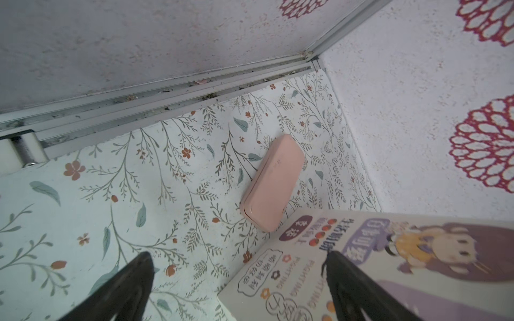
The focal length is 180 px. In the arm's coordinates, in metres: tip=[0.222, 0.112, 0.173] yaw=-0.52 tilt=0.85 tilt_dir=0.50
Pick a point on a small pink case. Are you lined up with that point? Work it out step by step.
Small pink case: at (272, 183)
Where the gripper would land if lowered vertically: (174, 228)
Gap right in the picture ~ 0.144 m
Gap up in the picture ~ 0.058 m
Picture right, in the arm's axes = (cos(yaw), sin(yaw)) = (cos(-0.52), sin(-0.52)) = (0.868, -0.497)
Picture up, in the arm's axes = (-sin(yaw), cos(yaw)) = (0.497, 0.868)
Move = gap right * picture right + gap up * picture up = 0.144 * (0.868, -0.497) + 0.058 * (0.497, 0.868) = (0.154, -0.021) m
New position = tip + move = (0.222, 0.112) + (0.154, -0.021) = (0.376, 0.091) m
Distance to move = sqrt(0.154**2 + (-0.021)**2) = 0.155 m
Lined up (within 0.02 m)? 0.155 >= 0.02, so no
